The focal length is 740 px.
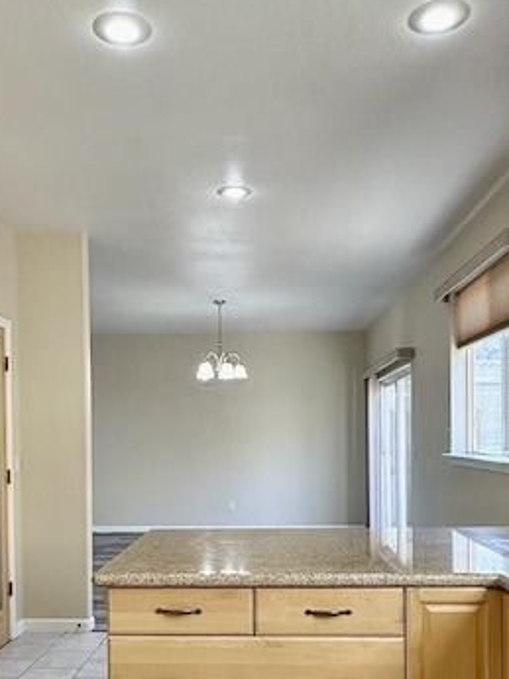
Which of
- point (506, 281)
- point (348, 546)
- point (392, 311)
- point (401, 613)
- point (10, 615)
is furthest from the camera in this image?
point (392, 311)

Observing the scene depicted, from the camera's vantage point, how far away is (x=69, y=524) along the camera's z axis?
4683 millimetres

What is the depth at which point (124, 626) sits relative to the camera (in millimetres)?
2123

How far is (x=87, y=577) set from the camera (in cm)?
464

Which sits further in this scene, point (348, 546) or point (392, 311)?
point (392, 311)

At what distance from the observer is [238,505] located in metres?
9.18

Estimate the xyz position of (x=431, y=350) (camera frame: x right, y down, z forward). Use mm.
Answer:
(1282, 124, 5496)

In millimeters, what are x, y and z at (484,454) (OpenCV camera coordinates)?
(1332, 697, 4300)

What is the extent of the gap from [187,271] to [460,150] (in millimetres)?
2832

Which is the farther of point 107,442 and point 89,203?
point 107,442

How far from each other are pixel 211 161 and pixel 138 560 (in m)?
1.97

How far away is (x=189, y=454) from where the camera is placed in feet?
30.5

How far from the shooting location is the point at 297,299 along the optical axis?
7.20 meters

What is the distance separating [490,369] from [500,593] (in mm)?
2490

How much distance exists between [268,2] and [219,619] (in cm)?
182

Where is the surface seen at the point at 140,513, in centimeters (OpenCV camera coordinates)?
(-146, 227, 924)

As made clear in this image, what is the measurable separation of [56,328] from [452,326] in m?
2.54

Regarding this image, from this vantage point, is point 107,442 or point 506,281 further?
point 107,442

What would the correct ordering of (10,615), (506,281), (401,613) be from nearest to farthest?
1. (401,613)
2. (506,281)
3. (10,615)

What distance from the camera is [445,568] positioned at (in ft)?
6.94

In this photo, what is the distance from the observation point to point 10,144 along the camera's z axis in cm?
338

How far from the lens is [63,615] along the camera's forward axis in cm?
465

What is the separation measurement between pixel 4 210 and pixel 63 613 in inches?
99.9
